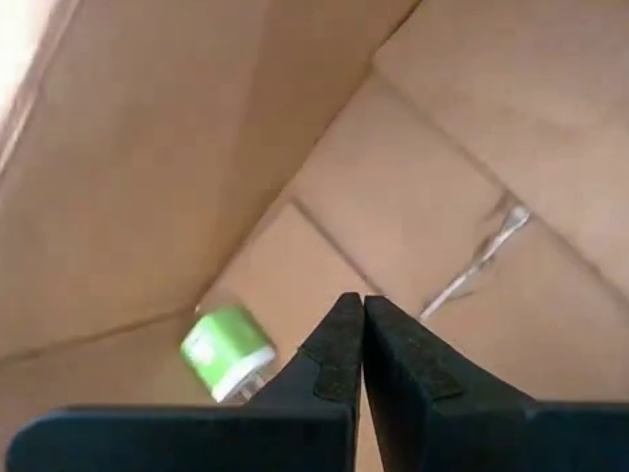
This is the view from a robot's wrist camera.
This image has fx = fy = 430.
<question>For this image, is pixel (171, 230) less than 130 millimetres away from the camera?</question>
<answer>No.</answer>
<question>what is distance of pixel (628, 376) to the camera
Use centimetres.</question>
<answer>Around 17.8 centimetres.</answer>
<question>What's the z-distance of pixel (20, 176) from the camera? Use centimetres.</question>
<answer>13.0 centimetres.</answer>
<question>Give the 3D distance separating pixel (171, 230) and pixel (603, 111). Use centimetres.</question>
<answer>~19.6 centimetres</answer>
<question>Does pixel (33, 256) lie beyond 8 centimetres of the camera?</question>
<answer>Yes.</answer>
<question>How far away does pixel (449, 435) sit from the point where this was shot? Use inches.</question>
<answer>It's about 2.0 inches away.</answer>
